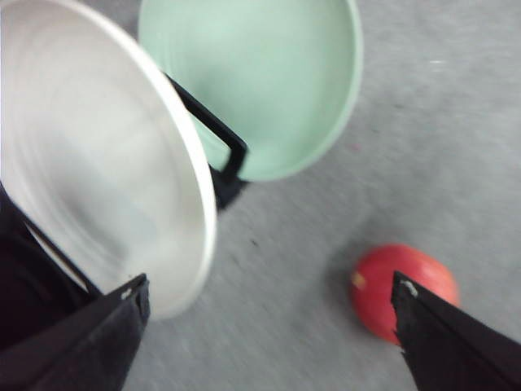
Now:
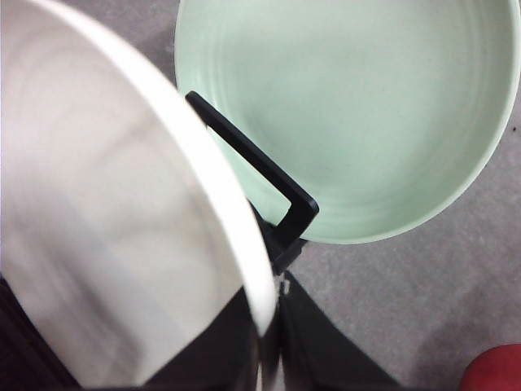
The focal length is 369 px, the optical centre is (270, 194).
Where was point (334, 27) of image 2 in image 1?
[255, 25]
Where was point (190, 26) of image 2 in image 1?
[150, 23]
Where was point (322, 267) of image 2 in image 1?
[258, 205]
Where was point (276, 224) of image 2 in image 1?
[221, 171]
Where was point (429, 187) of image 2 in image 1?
[321, 132]
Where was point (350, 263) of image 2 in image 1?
[278, 202]
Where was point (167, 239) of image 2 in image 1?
[144, 153]
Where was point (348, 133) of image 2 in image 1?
[269, 101]
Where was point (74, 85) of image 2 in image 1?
[81, 53]
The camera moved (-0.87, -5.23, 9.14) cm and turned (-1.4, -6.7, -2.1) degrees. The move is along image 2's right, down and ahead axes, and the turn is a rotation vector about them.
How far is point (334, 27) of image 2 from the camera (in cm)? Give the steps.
Same point in image 1: (255, 25)
Lens distortion: small
Corrected for the turn = (255, 25) rotated by (1.4, 6.7, 2.1) degrees = (305, 14)
Disparity in x = 305 - 334 = -29 px
Pixels from centre = 305 - 270 = 35 px
Depth = (focal length × move right - pixels from centre × move ahead) / disparity = (369 × (-0.87) - 35 × 9.14) / (-29) = (-321.03 - 319.9) / (-29) = -640.93 / (-29) = 22.1 cm
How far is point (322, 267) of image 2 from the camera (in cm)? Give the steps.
Same point in image 1: (258, 205)
Lens distortion: small
Corrected for the turn = (258, 205) rotated by (1.4, 6.7, 2.1) degrees = (301, 196)
Disparity in y = 196 - 267 = -71 px
Pixels from centre = 196 - 194 = 2 px
Depth = (focal length × move down - pixels from centre × move ahead) / disparity = (369 × (-5.23) - 2 × 9.14) / (-71) = (-1929.87 - 18.28) / (-71) = -1948.15 / (-71) = 27.4 cm
